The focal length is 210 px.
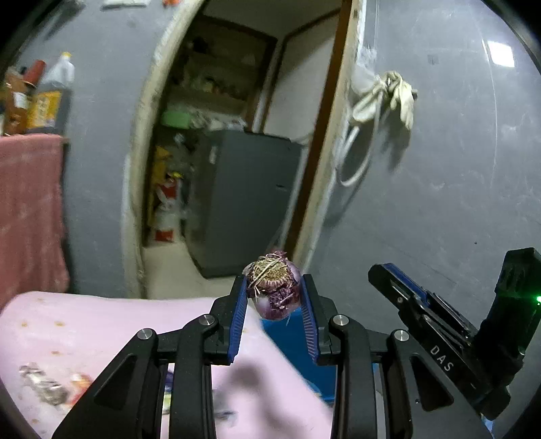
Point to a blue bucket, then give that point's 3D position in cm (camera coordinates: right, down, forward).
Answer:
[291, 341], at (5.2, 30.6, 49.5)

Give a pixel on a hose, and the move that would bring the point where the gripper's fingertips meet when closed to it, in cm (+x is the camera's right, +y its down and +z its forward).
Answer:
[377, 119], offset (40.1, -44.5, 50.7)

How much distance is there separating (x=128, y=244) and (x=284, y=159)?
91.5 cm

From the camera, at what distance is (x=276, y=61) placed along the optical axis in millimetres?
1512

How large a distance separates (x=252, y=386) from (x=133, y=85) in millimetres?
707

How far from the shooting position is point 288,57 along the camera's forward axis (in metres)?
1.379

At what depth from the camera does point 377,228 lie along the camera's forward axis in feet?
2.442

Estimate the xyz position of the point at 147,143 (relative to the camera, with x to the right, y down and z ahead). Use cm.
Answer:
(-37.8, -25.7, 51.4)

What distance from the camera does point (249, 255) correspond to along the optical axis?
1255 mm

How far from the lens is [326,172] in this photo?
823 mm

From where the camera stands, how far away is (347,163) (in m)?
0.825

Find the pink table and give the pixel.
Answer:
[85, 324]

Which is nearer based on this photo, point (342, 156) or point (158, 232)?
point (342, 156)

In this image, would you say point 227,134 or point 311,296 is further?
point 227,134

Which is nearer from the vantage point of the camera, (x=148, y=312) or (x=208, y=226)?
(x=148, y=312)

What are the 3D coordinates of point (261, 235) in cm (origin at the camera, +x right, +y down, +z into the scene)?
(-5.9, 4.6, 124.0)

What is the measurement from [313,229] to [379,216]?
0.290 metres

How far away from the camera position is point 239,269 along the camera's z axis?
127.0 centimetres

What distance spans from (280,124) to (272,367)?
1.569m

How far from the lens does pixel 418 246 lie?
0.590 meters
